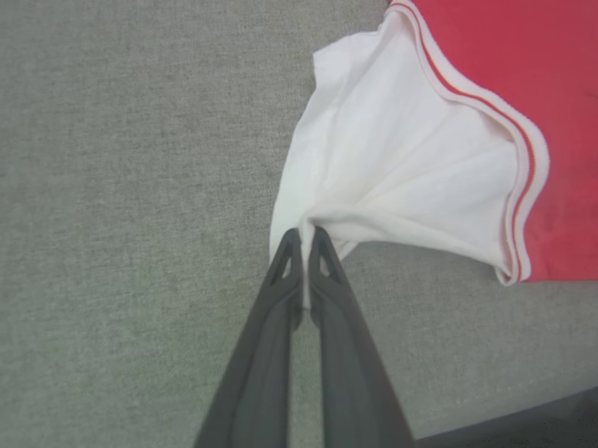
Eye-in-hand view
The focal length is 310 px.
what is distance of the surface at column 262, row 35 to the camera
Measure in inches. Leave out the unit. 6
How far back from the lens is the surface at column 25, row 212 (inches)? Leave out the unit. 5
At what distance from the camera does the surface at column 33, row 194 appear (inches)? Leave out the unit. 5
